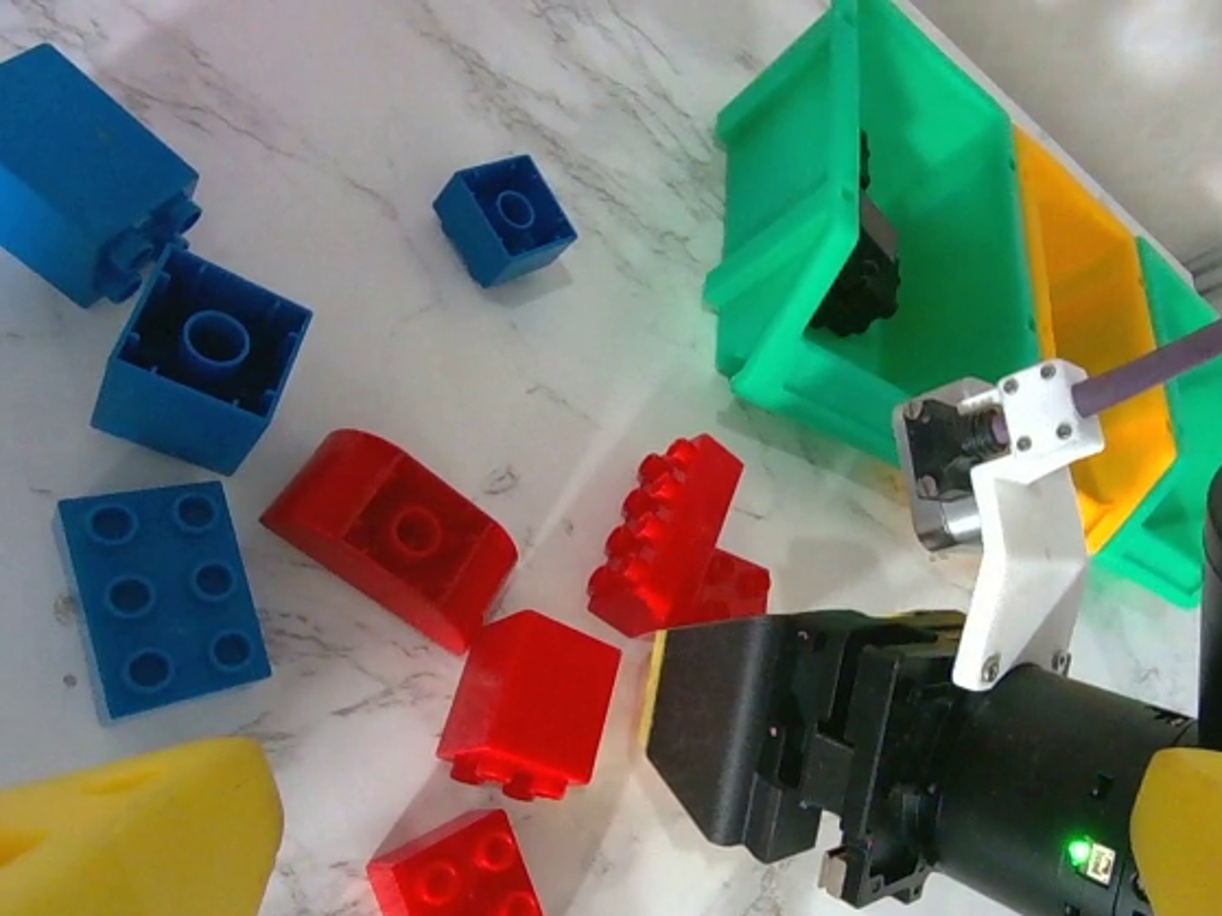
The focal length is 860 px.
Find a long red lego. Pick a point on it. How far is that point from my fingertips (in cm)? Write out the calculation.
Where the fingertips would meet: pixel (705, 788), depth ≈ 9.5 cm
Long red lego: pixel (366, 512), depth ≈ 21.7 cm
Forward = object depth - fingertip depth = 21.7 - 9.5 = 12.2 cm
Right of the fingertips ≈ -8.5 cm
Down from the fingertips ≈ -3.2 cm
Distance = sqrt(forward^2 + right^2 + down^2) = sqrt(12.2^2 + (-8.5)^2 + (-3.2)^2) = 15.2 cm
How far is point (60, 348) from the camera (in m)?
0.201
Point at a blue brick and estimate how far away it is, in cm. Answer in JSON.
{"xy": [202, 361], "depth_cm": 18.2}
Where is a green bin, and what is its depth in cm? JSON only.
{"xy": [783, 173], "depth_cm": 34.0}
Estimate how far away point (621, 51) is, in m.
0.360
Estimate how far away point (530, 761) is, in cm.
21.5
